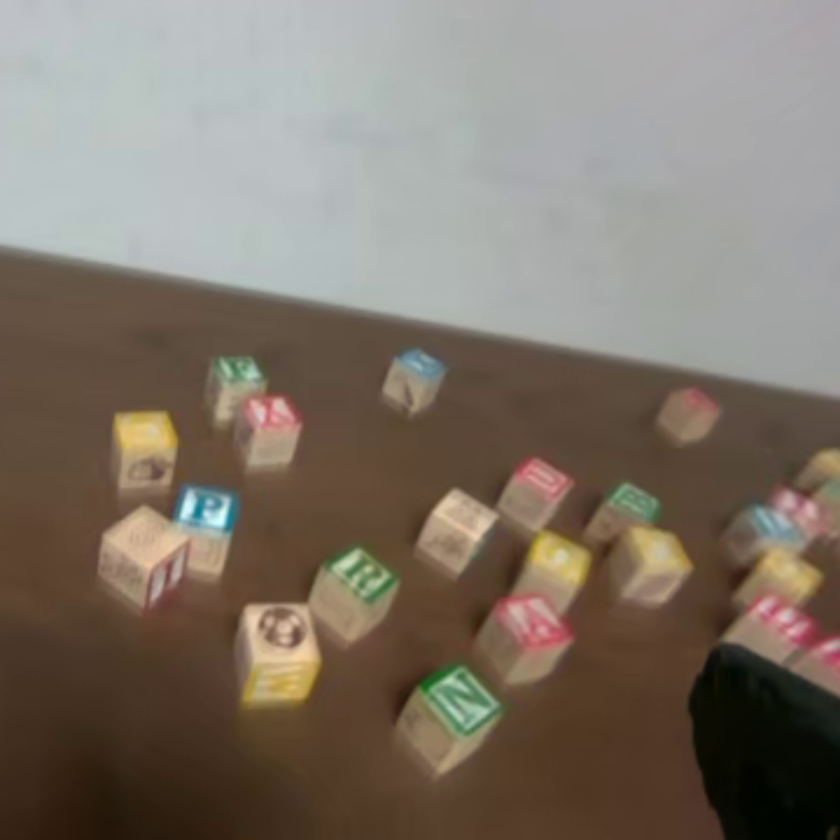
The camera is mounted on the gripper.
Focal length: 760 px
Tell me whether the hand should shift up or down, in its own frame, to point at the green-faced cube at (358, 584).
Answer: down
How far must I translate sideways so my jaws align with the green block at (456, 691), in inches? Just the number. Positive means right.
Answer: 2.4
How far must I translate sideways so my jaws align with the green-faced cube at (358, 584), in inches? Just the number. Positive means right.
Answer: 0.8
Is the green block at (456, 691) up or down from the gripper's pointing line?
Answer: down
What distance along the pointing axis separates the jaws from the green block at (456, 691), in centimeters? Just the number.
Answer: 17.1
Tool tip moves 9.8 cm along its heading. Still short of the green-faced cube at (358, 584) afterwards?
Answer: yes
